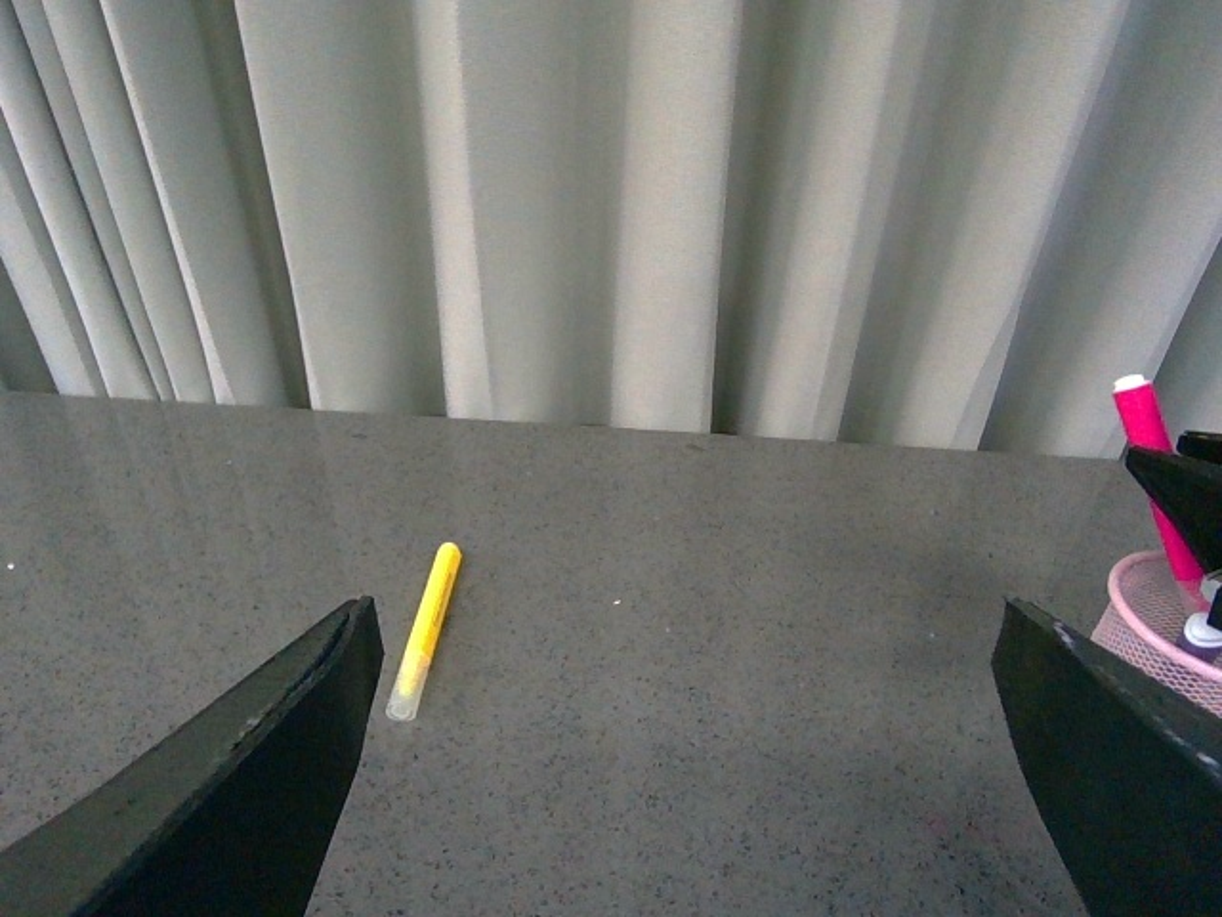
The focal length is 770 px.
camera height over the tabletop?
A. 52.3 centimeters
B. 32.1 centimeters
B. 32.1 centimeters
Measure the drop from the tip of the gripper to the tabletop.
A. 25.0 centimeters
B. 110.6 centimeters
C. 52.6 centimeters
A. 25.0 centimeters
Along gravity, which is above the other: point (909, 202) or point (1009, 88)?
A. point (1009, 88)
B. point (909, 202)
A. point (1009, 88)
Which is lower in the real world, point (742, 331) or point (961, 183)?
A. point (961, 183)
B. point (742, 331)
B. point (742, 331)
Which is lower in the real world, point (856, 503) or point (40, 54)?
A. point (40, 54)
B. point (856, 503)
B. point (856, 503)
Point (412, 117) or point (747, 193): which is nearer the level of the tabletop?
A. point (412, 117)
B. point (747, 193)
B. point (747, 193)
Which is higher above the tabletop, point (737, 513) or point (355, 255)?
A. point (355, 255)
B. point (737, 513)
A. point (355, 255)
